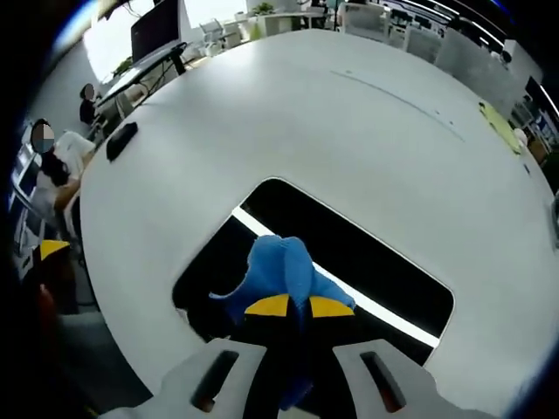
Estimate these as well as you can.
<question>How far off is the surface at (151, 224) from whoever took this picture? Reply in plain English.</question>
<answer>The surface at (151, 224) sits 6.7 in from the camera.</answer>
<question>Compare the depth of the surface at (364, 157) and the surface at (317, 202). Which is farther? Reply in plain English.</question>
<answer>Of the surface at (364, 157) and the surface at (317, 202), the one farther from the camera is the surface at (364, 157).</answer>
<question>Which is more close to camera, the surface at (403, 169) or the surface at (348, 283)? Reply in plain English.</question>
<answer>Of the surface at (403, 169) and the surface at (348, 283), the lower depth value goes to the surface at (348, 283).</answer>
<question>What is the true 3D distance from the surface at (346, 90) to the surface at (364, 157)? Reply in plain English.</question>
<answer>A straight line from the surface at (346, 90) to the surface at (364, 157) would be 6.3 in long.</answer>
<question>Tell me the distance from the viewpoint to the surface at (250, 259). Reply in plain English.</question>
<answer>The surface at (250, 259) appears at a camera distance of 4.9 in.</answer>
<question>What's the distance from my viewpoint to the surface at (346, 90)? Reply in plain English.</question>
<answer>The surface at (346, 90) appears at a camera distance of 9.8 in.</answer>
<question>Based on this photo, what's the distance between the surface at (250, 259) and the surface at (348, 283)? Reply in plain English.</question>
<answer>distance from the surface at (250, 259) to the surface at (348, 283) is roughly 3.0 in</answer>
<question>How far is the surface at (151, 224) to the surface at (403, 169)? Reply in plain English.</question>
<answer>From the surface at (151, 224) to the surface at (403, 169) it is 11.6 in.</answer>
